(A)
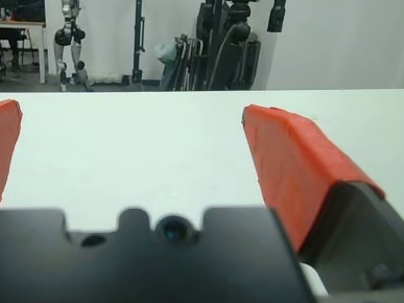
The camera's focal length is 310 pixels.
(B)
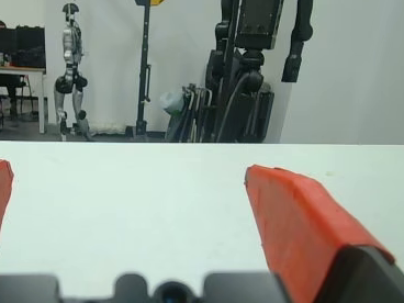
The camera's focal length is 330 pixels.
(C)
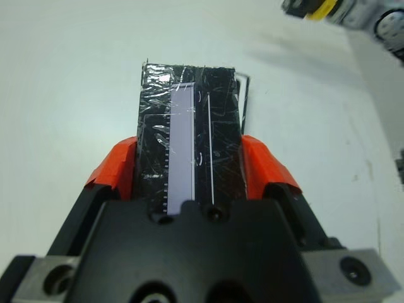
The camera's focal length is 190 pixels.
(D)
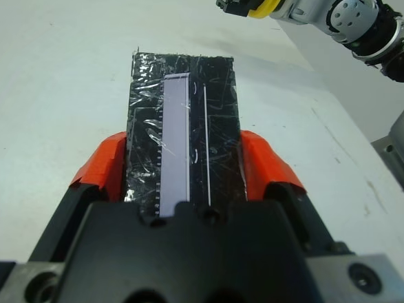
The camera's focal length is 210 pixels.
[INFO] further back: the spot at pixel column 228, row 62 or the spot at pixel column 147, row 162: The spot at pixel column 228, row 62
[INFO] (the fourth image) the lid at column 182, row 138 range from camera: 0.4 feet
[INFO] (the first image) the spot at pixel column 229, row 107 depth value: 2.1 feet
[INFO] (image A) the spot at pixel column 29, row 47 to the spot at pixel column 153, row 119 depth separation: 9.8 feet
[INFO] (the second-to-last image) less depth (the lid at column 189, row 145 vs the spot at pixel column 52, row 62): The lid at column 189, row 145
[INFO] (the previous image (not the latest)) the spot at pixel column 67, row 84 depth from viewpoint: 0.7 feet
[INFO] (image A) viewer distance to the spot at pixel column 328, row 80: 9.2 feet
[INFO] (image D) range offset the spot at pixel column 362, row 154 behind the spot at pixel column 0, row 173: 0.4 feet
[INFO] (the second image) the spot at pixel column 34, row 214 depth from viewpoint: 1.0 feet
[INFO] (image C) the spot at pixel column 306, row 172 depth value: 0.7 feet
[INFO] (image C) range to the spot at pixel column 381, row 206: 0.6 feet
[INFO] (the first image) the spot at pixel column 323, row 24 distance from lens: 8.6 feet
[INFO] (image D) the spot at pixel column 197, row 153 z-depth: 0.4 feet
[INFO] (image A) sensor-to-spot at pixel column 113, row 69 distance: 10.9 feet
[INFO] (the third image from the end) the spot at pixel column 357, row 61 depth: 8.9 feet
